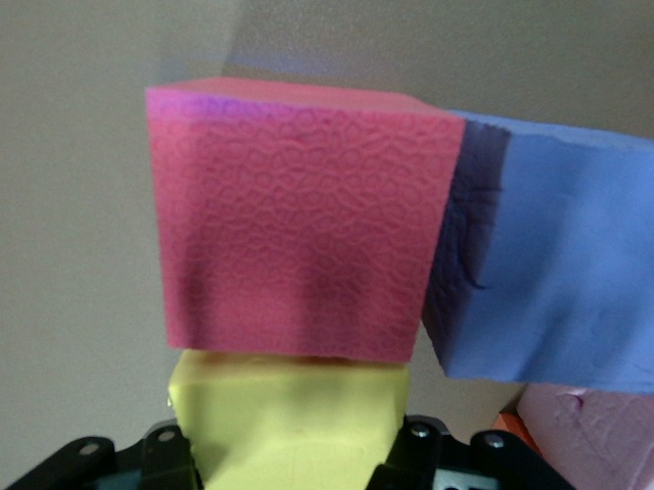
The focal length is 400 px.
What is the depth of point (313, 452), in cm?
10.8
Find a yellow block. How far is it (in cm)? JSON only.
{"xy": [291, 420], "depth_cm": 10.3}
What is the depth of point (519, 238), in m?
0.08
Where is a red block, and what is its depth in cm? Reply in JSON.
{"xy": [297, 221], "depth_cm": 7.5}
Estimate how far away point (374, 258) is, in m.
0.08
